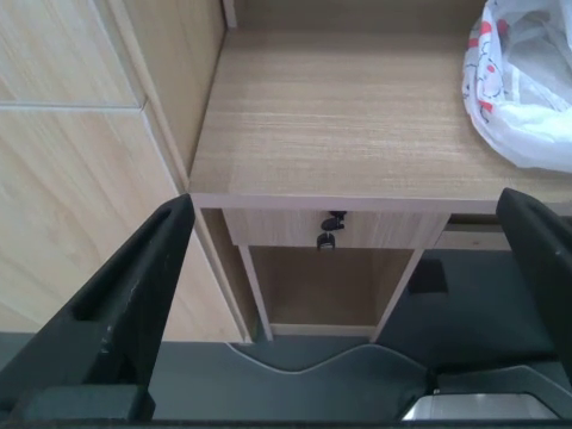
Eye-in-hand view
From the viewpoint of this photo, the point at x=105, y=32 is 30.9 centimetres away.
Going straight from the point at x=168, y=167 to the point at x=353, y=310 covers 69.7 centimetres.
The depth gap between the point at x=168, y=167 and the farther point at x=274, y=33 is 18.6 centimetres.
The camera is separated from the point at x=457, y=207 by 45.0 centimetres.
In the depth comparison of the point at x=358, y=84 and the point at x=460, y=331, the closer one is the point at x=358, y=84.
